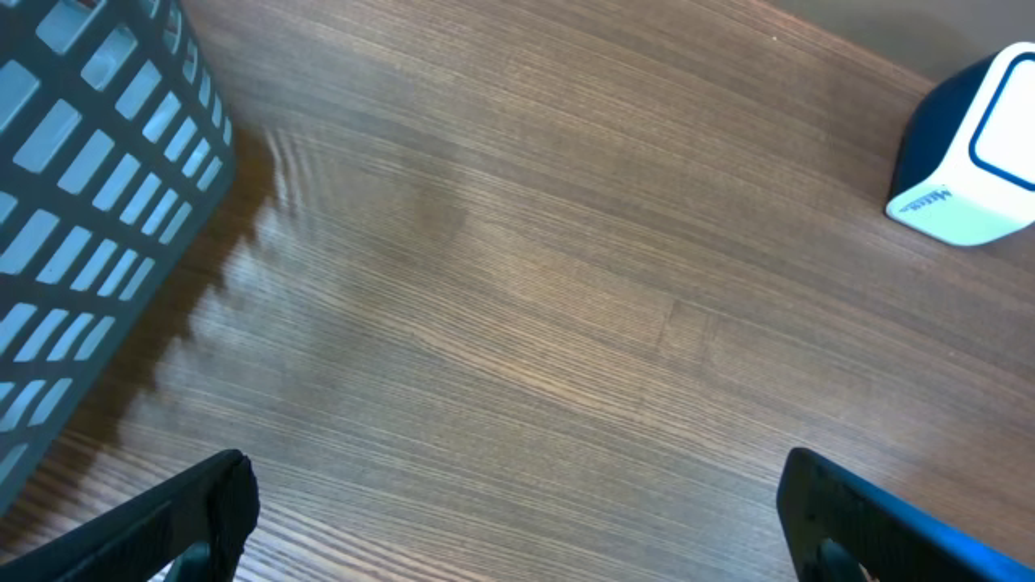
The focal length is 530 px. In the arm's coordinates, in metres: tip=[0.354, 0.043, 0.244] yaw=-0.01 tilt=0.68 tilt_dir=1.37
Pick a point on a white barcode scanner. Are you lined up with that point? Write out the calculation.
White barcode scanner: at (964, 170)
Where the gripper would land, going straight down: (454, 422)
Gap right in the image: about 0.351 m
Gap up in the image: about 0.178 m
Image right, in the arm's axes = (cos(yaw), sin(yaw)) = (cos(-0.01), sin(-0.01)) = (1.000, -0.010)
Image up, in the arm's axes = (-sin(yaw), cos(yaw)) = (0.010, 1.000)
Move = gap right * image right + gap up * image up = 0.351 * (1.000, -0.010) + 0.178 * (0.010, 1.000) = (0.353, 0.174) m
Target = tip + move = (0.354, 0.043) + (0.353, 0.174) = (0.707, 0.217) m
Distance to move = sqrt(0.353^2 + 0.174^2) = 0.394 m
Lined up (within 0.02 m)? 0.394 >= 0.02, so no
